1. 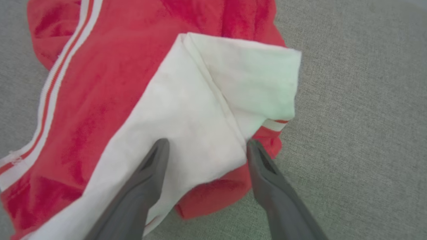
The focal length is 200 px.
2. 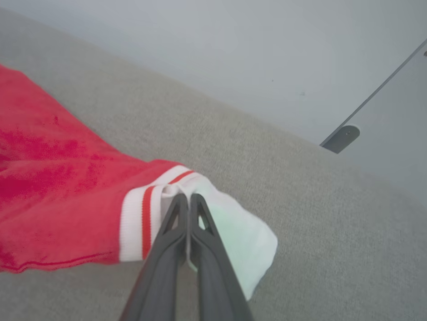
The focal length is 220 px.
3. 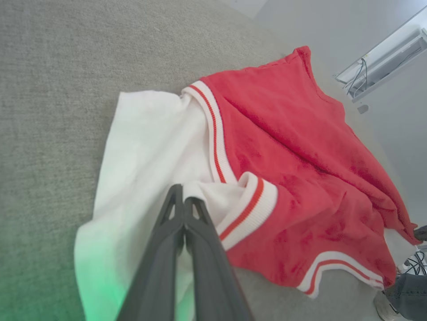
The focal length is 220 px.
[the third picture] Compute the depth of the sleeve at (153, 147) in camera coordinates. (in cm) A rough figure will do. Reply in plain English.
The camera's distance to the sleeve at (153, 147) comes out to 11 cm.
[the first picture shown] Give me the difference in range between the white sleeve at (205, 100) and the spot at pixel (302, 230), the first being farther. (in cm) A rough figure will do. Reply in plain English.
The front-to-back separation from the spot at pixel (302, 230) back to the white sleeve at (205, 100) is 4 cm.
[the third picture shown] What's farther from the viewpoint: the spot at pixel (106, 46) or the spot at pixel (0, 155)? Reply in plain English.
When the spot at pixel (106, 46) and the spot at pixel (0, 155) are compared by camera distance, the farther is the spot at pixel (106, 46).
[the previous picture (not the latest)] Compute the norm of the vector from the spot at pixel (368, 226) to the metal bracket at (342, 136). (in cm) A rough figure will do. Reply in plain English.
Taking depth into account, the spot at pixel (368, 226) and the metal bracket at (342, 136) are 31 cm apart.
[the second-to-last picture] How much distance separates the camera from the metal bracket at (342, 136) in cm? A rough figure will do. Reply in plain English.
The distance between the lens and the metal bracket at (342, 136) is 54 cm.
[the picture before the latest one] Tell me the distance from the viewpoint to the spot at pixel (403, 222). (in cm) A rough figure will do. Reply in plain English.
Seen from the camera, the spot at pixel (403, 222) lies at a depth of 31 cm.
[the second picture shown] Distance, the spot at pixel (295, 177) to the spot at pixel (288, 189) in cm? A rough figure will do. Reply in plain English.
The Euclidean distance from the spot at pixel (295, 177) to the spot at pixel (288, 189) measures 2 cm.
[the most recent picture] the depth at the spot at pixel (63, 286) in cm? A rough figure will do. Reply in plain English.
From the lens, the spot at pixel (63, 286) is about 7 cm away.
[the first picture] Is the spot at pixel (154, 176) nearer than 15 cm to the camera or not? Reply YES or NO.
YES.
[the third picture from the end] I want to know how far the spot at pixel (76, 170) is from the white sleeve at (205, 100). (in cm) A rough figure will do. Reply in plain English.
A straight line from the spot at pixel (76, 170) to the white sleeve at (205, 100) would be 8 cm long.
